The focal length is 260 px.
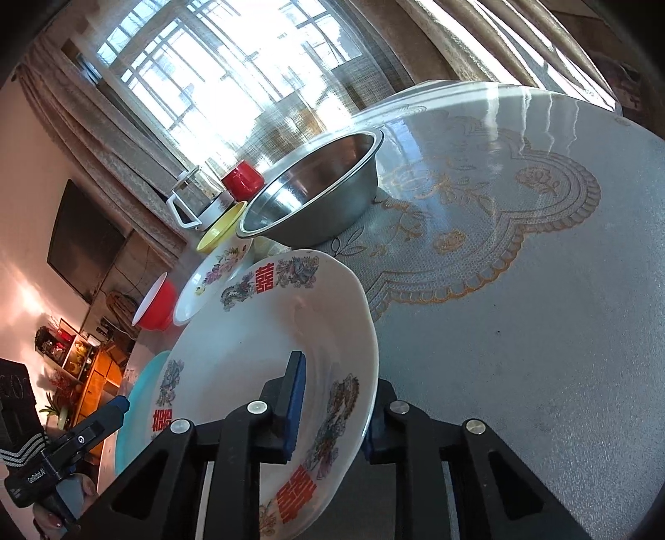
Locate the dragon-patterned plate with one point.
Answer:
(265, 353)

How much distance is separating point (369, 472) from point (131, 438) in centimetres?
32.8

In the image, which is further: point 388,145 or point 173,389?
point 388,145

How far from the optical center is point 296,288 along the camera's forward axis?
0.160 m

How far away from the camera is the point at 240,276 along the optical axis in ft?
0.666

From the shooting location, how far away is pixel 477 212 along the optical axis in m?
0.147

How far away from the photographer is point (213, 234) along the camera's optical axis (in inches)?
16.53

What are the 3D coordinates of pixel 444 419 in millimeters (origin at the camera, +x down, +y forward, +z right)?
(54, 89, 49)

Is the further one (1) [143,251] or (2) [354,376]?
(1) [143,251]

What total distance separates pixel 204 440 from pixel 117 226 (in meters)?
1.651

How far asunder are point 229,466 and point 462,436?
0.219 feet

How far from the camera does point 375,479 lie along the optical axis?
0.087 metres

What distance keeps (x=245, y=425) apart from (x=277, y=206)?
0.266 m

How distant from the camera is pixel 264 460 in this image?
0.064m

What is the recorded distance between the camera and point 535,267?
101 millimetres

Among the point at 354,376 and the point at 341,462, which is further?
the point at 354,376

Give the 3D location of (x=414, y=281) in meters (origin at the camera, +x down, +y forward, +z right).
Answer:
(-0.005, 0.146, 0.052)

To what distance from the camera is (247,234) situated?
0.691 ft
